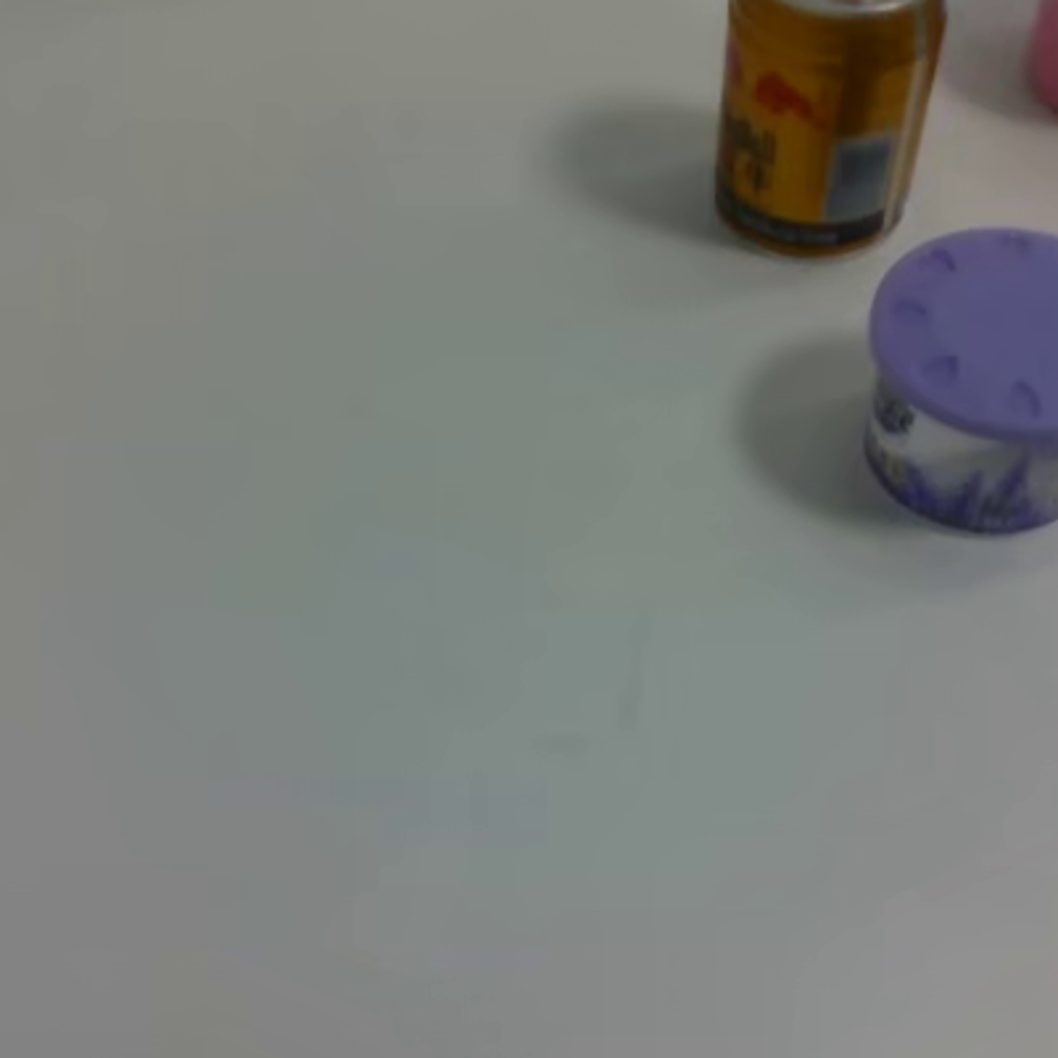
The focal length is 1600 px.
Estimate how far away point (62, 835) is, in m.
0.405
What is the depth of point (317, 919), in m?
0.390
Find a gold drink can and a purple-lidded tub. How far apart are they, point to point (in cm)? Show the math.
Gold drink can: pixel (832, 91), depth ~ 47.8 cm
Purple-lidded tub: pixel (1014, 375), depth ~ 43.4 cm
Offset in the image plane ~ 9.9 cm
Depth offset = 47.8 - 43.4 = 4.4 cm
Straight-line distance = sqrt(offset in the image plane**2 + depth offset**2) = sqrt(9.9**2 + 4.4**2) = 10.8 cm
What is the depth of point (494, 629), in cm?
44.5
